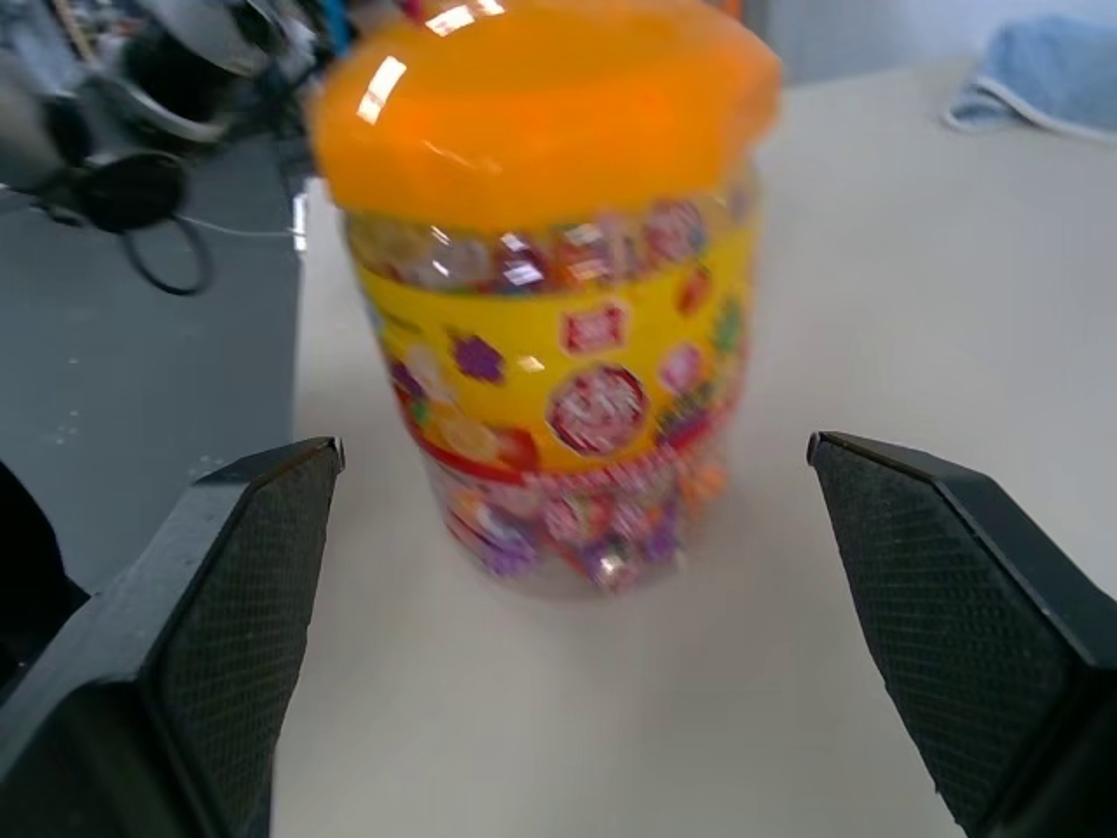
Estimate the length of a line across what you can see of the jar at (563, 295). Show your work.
Actual size ≈ 12.0 cm
Endpoints: (363, 295), (751, 295)
Size in pixels = 751 − 363 = 388 px
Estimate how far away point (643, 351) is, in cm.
19.2
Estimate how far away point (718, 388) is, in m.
0.222
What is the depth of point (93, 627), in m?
0.058
